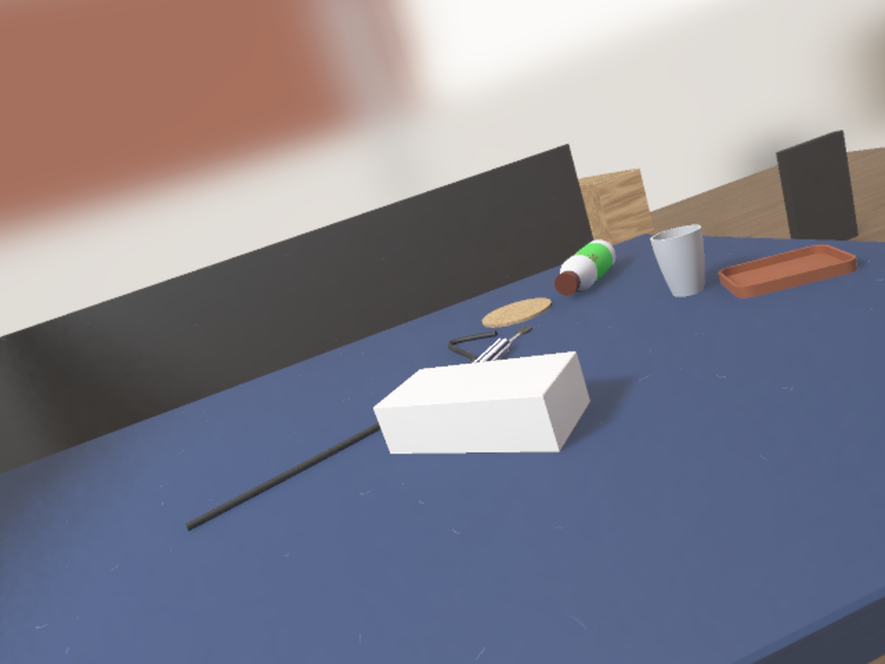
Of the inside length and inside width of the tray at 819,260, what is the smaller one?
3.1 inches

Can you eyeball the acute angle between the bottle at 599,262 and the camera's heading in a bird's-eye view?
39°

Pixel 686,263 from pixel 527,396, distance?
12.1 inches

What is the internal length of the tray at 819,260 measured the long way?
3.9 inches

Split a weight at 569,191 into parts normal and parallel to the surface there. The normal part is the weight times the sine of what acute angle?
0°

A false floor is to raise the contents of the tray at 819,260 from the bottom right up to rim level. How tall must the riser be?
0.3 inches

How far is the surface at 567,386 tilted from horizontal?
90°

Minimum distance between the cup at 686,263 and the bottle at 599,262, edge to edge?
4.6 inches

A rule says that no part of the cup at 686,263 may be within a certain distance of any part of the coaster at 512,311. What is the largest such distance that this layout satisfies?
6.0 inches

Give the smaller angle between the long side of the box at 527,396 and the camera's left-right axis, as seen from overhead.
31°

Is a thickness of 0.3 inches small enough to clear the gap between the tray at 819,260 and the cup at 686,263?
Yes

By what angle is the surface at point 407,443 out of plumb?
0°

